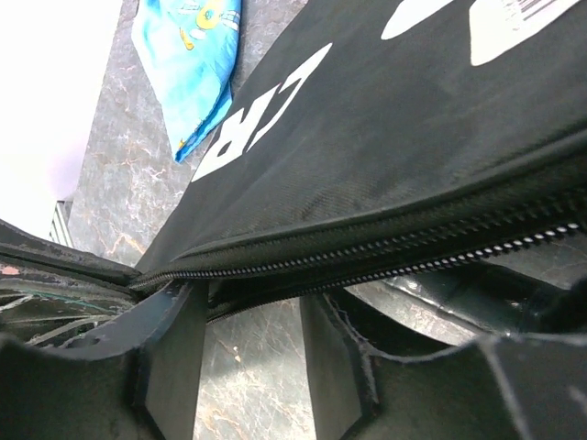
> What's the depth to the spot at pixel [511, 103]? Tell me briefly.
About 8.1 centimetres from the camera.
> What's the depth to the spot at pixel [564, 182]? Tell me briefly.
About 6.7 centimetres from the camera.
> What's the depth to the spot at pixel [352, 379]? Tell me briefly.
About 6.5 centimetres from the camera.
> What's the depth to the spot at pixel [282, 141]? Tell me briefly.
About 15.2 centimetres from the camera.
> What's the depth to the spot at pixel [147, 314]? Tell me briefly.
About 8.8 centimetres from the camera.
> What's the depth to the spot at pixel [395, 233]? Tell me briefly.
About 8.1 centimetres from the camera.
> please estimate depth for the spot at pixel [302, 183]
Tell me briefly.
Around 11.3 centimetres.
